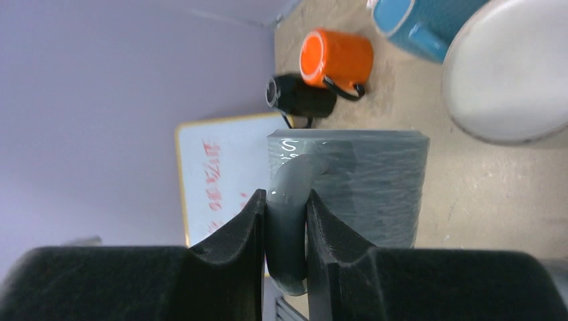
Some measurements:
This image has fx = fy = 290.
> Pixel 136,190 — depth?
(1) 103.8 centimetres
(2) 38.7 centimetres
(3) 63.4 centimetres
(3) 63.4 centimetres
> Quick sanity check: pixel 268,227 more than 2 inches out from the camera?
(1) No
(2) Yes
(2) Yes
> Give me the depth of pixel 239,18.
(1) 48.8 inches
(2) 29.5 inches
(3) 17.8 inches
(2) 29.5 inches
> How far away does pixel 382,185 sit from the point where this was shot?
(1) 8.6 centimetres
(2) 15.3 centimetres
(2) 15.3 centimetres
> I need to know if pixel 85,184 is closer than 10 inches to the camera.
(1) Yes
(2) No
(2) No
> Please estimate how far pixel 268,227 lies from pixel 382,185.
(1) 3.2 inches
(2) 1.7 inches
(1) 3.2 inches
